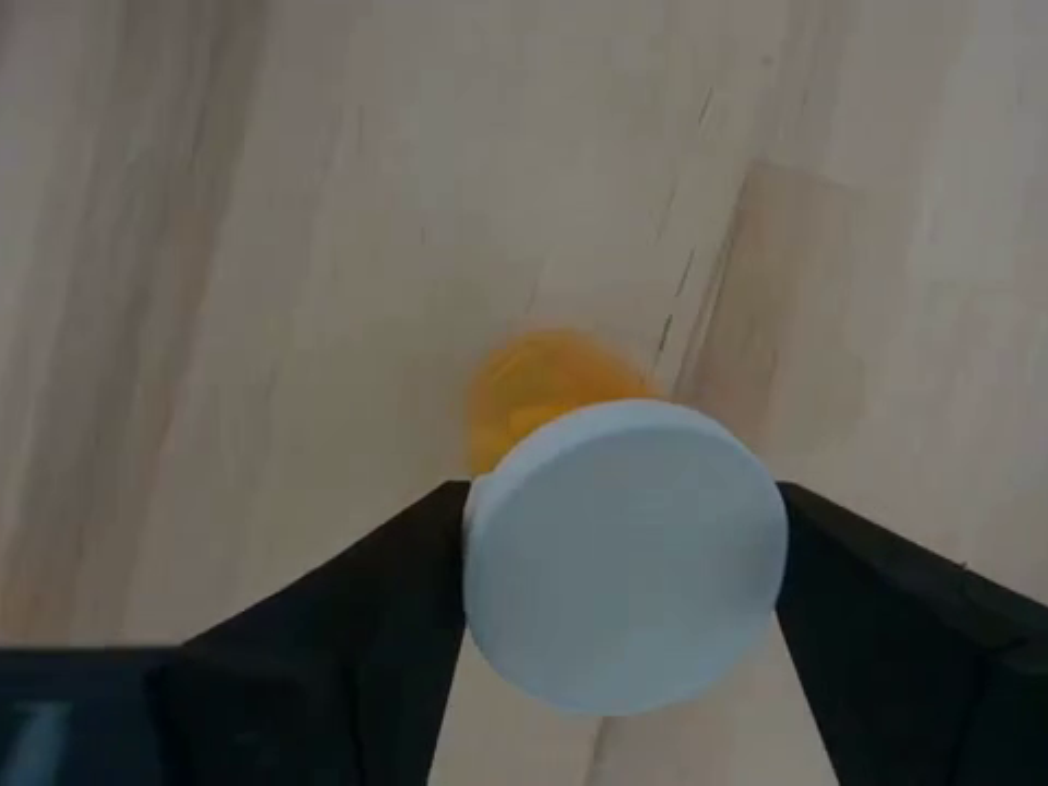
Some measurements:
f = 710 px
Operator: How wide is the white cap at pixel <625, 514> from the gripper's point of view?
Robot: 1.6 inches
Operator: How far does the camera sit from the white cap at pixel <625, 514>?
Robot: 3.4 inches
